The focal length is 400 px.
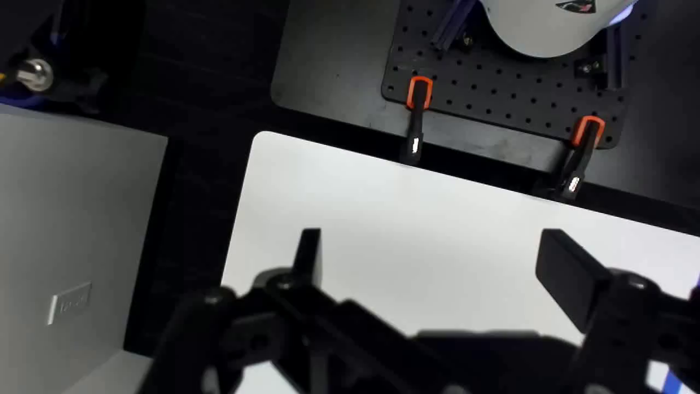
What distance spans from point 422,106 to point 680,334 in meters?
0.413

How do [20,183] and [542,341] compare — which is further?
[20,183]

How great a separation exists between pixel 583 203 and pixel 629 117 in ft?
0.424

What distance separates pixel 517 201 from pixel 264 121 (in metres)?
0.908

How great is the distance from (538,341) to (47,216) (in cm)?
95.8

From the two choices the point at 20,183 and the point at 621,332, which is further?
the point at 20,183

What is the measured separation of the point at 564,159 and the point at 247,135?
978 mm

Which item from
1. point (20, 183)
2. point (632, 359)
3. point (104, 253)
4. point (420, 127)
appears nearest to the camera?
point (632, 359)

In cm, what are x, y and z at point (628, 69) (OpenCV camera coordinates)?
(34.0, -16.0, 49.5)

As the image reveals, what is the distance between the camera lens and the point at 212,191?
1285mm

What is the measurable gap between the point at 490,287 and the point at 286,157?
0.337 meters

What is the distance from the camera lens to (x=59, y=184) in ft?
2.674

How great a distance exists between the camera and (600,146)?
19.85 inches

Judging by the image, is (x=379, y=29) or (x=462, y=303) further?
(x=462, y=303)

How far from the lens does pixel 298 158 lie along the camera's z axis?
0.556 metres

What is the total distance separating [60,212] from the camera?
2.735 feet

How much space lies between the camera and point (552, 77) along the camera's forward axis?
0.505 meters

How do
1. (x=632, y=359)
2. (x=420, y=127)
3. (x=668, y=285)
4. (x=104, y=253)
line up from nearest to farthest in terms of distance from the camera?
(x=632, y=359), (x=420, y=127), (x=668, y=285), (x=104, y=253)

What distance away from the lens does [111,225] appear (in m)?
1.046

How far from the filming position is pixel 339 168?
1.820ft

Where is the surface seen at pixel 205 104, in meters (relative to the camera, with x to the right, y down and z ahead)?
(-0.464, -0.300, 1.271)

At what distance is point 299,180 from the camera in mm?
559

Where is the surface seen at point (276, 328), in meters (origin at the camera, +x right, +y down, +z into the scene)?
(-0.021, 0.036, 0.113)
